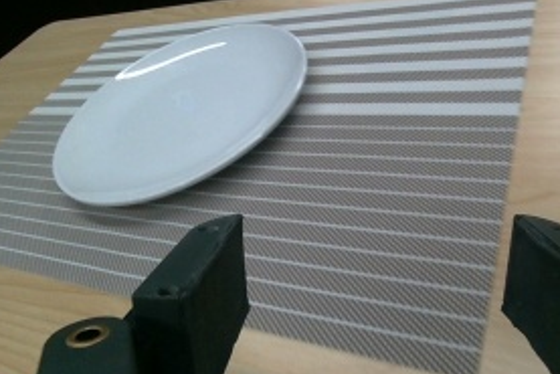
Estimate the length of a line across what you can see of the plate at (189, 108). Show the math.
Real span ≈ 19.7 cm
Edge pixels: (54, 177), (304, 52)
Apparent span = √((304 − 54)² + (177 − 52)²) = 280 px
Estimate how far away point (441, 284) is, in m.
0.194
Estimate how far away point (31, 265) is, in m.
0.281
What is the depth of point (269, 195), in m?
0.260
